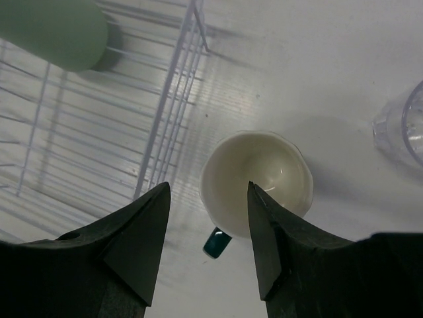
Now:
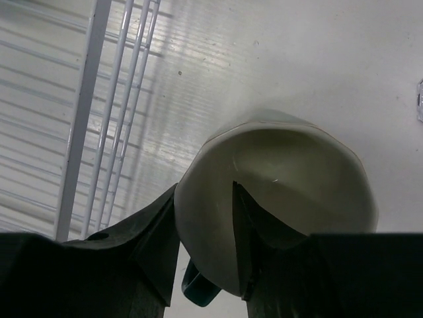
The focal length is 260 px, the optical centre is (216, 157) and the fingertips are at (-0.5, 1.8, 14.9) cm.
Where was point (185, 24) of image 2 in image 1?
[211, 85]
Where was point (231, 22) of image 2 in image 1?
[241, 83]
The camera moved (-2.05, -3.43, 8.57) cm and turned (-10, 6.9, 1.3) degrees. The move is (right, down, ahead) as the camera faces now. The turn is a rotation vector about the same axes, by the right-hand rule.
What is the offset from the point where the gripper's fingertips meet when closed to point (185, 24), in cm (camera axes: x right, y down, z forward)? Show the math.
In image 1: (211, 85)
Lens distortion: small
With the camera's turn undone = (211, 85) rotated by (10, -6.9, -1.3) degrees = (176, 33)
Shift in x = 176 - 185 = -9 px, too small to triangulate
Estimated depth ~ 19.9 cm
Right of the camera = (x - centre x) * depth / focal length = (185 - 216) * 19.9 / 260 = -2.4 cm
Down from the camera = (y - centre y) * depth / focal length = (24 - 157) * 19.9 / 260 = -10.2 cm
Offset = (right, down, depth) - fingertips = (-2.4, -10.2, 19.9) - (-0.5, 1.8, 14.9) = (-1.9, -12.0, 5.0) cm
Between the fingers? no
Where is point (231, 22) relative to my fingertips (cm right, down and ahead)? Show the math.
In image 1: (241, 83)
Lens distortion: small
With the camera's turn undone = (241, 83) rotated by (10, -6.9, -1.3) degrees = (208, 31)
Shift in x = 208 - 231 = -23 px
Pixels from centre = 208 - 216 = -8 px
Depth = (focal length * move right - pixels from centre * move ahead) / shift = (260 * (-2.05) - (-8) * 8.57) / (-23) = (-533 - (-68.56)) / (-23) = -464.44 / (-23) = 20.2 cm
Right of the camera = (x - centre x) * depth / focal length = (231 - 216) * 20.2 / 260 = 1.2 cm
Down from the camera = (y - centre y) * depth / focal length = (22 - 157) * 20.2 / 260 = -10.5 cm
Offset = (right, down, depth) - fingertips = (1.2, -10.5, 20.2) - (-0.5, 1.8, 14.9) = (1.7, -12.3, 5.3) cm
Between the fingers? no
